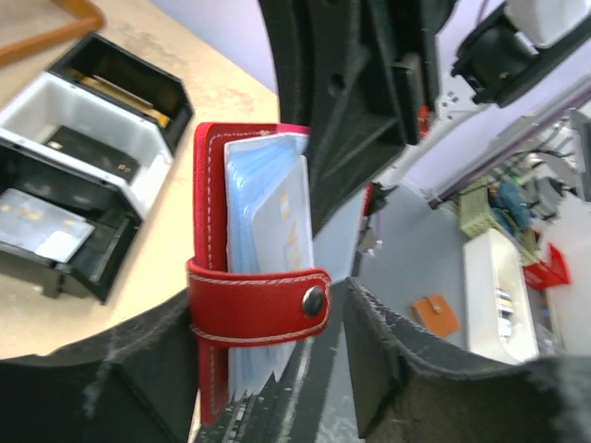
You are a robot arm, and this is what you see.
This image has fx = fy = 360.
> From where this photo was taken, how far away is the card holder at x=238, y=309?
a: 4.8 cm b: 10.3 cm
b
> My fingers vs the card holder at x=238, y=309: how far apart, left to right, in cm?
left by 1.0 cm
